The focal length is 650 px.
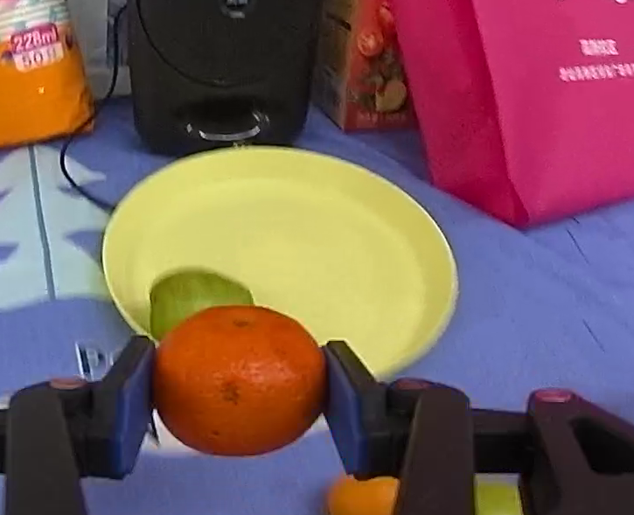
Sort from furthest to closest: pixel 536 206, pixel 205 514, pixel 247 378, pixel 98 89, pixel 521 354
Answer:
pixel 98 89 → pixel 536 206 → pixel 521 354 → pixel 205 514 → pixel 247 378

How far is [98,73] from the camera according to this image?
0.497m

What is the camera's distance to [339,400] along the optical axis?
129 millimetres

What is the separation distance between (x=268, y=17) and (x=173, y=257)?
16.6 centimetres

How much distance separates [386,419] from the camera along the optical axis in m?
0.110

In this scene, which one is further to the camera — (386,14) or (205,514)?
(386,14)

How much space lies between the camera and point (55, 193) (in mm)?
370

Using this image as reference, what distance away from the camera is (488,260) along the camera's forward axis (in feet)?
1.257

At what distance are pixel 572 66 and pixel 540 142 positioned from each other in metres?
0.075

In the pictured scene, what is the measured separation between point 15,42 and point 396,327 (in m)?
0.289

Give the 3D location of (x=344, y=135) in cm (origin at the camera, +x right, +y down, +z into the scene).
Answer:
(2.1, -9.0, 47.8)

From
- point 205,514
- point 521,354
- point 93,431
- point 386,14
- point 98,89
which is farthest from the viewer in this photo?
point 98,89

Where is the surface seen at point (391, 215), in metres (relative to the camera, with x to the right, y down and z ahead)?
(0.045, -0.025, 0.388)

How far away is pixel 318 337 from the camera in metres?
0.317

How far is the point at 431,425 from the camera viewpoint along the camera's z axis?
0.095 m

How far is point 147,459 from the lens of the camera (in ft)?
0.799

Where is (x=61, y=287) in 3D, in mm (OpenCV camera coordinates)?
(-128, 17, 311)

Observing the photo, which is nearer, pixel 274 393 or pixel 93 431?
pixel 93 431

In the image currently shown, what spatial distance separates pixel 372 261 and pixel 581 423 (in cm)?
27.8

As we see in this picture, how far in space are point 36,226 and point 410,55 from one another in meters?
0.262

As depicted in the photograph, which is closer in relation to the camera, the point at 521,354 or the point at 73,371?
the point at 73,371

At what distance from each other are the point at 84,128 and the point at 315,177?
0.541ft

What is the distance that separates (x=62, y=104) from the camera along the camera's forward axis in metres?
0.400
